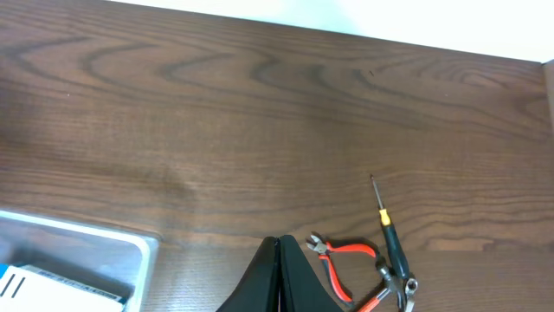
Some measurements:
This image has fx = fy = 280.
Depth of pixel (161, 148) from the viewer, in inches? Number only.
15.4
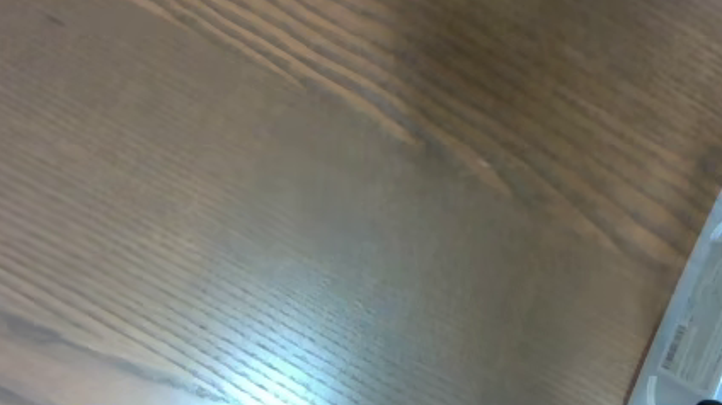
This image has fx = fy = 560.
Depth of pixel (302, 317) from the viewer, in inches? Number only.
12.9
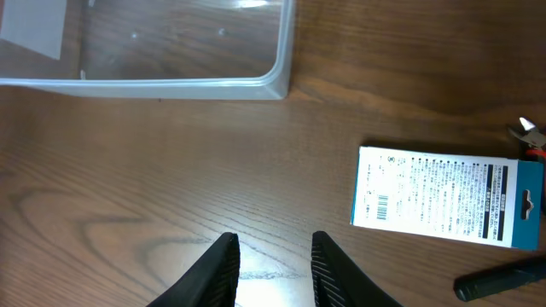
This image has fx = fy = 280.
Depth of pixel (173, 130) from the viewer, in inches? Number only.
13.2
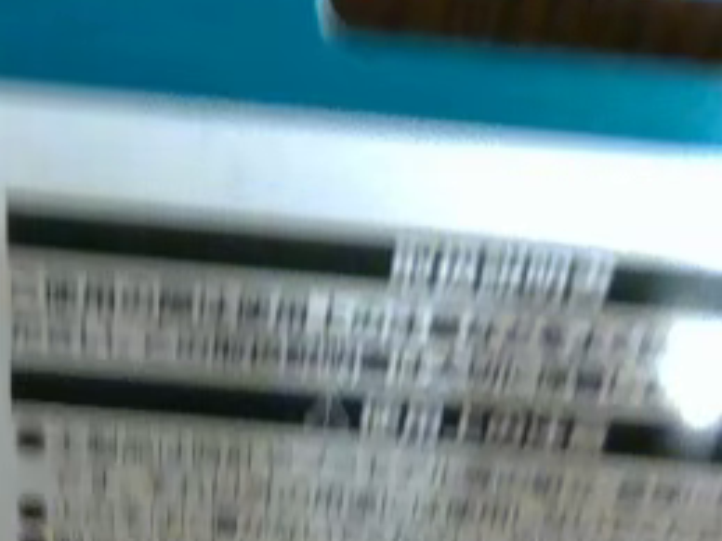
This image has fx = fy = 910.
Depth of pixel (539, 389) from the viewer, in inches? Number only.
2.4
